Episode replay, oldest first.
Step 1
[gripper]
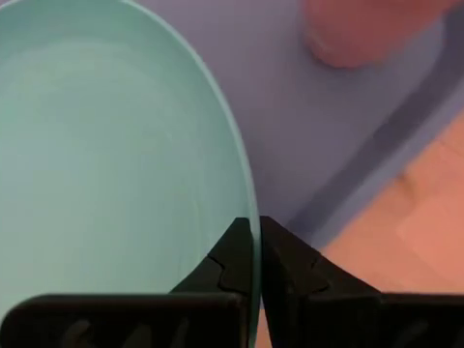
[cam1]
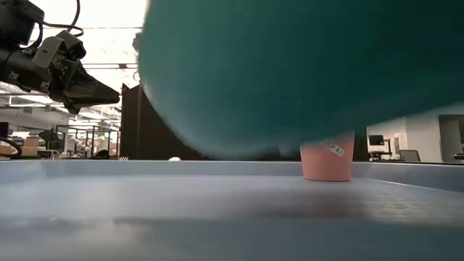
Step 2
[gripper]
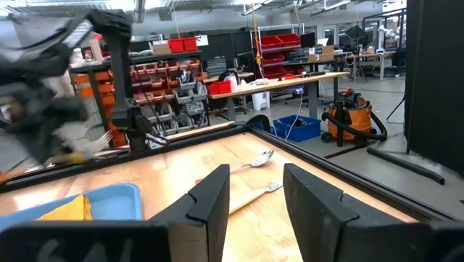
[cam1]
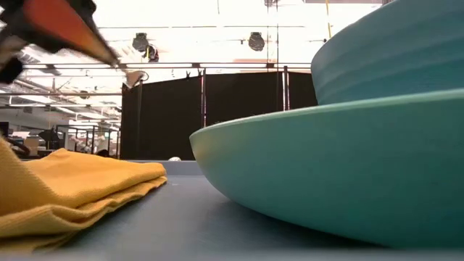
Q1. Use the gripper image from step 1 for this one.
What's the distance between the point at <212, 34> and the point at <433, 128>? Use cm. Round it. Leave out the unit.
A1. 14

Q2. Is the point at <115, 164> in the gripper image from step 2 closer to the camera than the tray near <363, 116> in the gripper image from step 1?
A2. No

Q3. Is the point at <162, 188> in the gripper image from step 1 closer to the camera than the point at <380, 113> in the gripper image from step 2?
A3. Yes

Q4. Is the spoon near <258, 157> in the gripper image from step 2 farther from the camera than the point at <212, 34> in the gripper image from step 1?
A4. Yes

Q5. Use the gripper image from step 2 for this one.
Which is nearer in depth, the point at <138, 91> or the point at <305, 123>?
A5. point at <138, 91>

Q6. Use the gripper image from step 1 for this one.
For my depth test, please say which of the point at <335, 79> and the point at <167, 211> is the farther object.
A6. point at <335, 79>

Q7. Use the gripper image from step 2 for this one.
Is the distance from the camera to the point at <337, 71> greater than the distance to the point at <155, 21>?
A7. No

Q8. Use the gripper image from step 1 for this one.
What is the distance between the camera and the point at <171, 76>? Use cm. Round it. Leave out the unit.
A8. 13

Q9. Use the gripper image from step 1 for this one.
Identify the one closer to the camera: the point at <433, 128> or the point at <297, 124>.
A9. point at <433, 128>

